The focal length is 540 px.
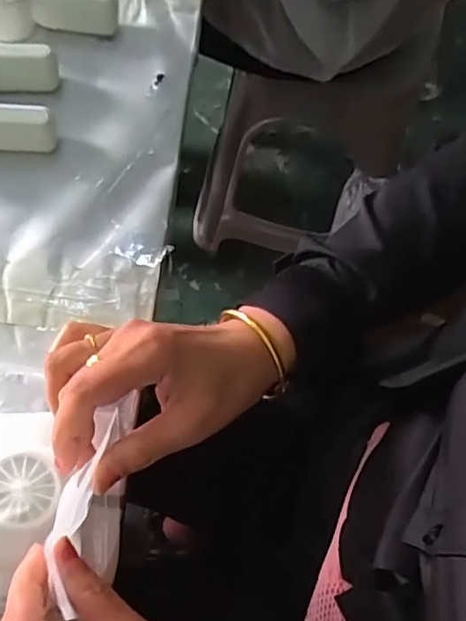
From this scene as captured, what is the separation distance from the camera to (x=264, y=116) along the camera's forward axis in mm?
932

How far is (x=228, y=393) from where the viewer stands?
305mm

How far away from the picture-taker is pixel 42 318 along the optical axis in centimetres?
37.5

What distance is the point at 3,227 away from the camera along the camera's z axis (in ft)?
1.298

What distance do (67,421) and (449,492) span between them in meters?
0.184

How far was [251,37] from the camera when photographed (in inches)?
31.23

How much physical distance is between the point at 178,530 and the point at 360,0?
60.4 cm

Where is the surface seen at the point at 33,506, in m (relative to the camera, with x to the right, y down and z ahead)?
(-0.116, 0.114, 0.286)

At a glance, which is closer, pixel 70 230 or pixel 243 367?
pixel 243 367

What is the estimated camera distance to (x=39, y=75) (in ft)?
1.443

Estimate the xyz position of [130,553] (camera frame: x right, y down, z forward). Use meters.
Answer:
(-0.086, 0.204, 0.413)

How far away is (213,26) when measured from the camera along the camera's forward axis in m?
0.815

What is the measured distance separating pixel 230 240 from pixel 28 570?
1.016 meters

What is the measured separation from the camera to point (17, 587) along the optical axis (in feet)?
0.763

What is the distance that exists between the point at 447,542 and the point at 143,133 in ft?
1.160

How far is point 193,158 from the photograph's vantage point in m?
1.399

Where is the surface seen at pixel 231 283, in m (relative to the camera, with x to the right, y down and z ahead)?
(-0.012, -0.046, 1.225)

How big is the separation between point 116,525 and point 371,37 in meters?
0.666

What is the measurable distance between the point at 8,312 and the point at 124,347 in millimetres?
134

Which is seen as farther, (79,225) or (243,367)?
(79,225)
